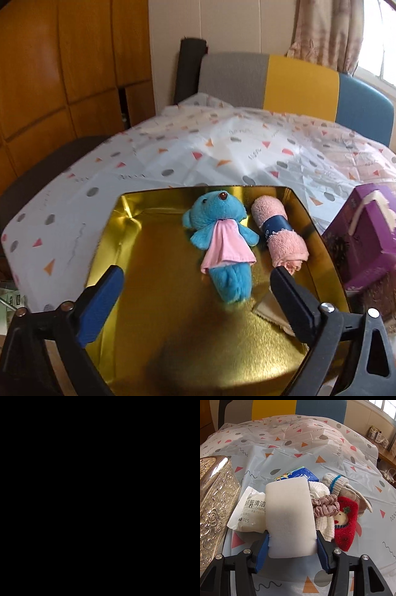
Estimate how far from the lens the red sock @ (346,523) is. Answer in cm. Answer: 14.7 cm
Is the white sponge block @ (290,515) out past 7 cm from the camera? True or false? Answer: true
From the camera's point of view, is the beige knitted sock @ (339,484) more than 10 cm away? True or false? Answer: true
